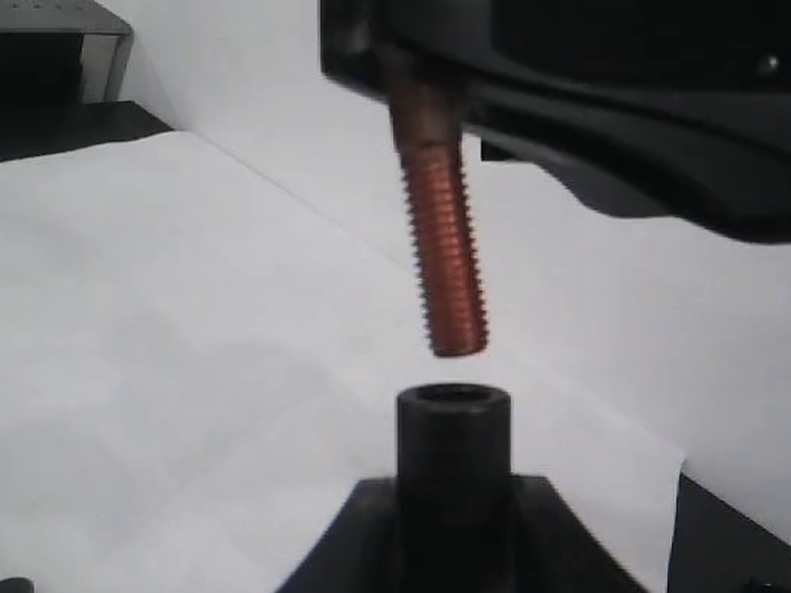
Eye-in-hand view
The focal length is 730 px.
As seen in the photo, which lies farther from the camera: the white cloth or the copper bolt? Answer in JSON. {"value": "white cloth"}
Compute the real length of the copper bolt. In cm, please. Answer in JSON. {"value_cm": 4.1}
